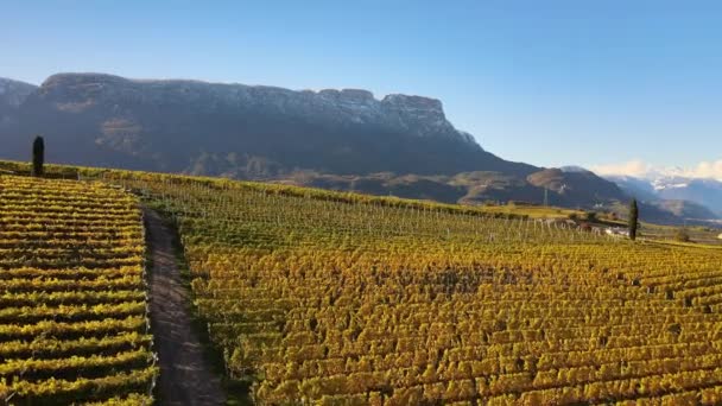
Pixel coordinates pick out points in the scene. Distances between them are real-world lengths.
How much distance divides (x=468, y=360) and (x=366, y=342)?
4.71 metres

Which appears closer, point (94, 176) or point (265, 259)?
point (265, 259)

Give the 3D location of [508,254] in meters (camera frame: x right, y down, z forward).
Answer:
(13.36, 4.67, 54.78)

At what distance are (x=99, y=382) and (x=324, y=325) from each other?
457 inches

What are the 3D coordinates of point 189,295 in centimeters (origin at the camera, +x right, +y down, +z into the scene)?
(-938, 503, 3312)

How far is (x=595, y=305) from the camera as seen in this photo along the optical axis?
3938 centimetres

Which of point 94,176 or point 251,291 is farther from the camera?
point 94,176

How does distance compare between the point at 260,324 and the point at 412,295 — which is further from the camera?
the point at 412,295

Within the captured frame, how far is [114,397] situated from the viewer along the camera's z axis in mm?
20438

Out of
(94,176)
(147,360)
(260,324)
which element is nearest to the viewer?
(147,360)

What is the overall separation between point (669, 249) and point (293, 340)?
58.7 m

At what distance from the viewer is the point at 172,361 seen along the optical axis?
82.9 ft

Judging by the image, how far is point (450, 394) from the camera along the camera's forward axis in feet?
77.6

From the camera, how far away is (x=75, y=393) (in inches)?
800

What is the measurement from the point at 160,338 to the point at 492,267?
27930 millimetres

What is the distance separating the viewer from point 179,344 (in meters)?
26.9

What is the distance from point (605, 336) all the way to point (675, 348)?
3461 millimetres

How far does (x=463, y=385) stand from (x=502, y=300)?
572 inches

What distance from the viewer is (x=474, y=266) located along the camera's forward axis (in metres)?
46.8

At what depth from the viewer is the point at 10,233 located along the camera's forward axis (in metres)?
36.3

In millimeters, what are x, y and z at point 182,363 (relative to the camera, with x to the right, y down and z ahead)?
(-7436, 6695, 25219)

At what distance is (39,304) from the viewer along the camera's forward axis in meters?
27.0

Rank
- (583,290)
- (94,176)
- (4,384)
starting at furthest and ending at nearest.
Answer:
(94,176), (583,290), (4,384)
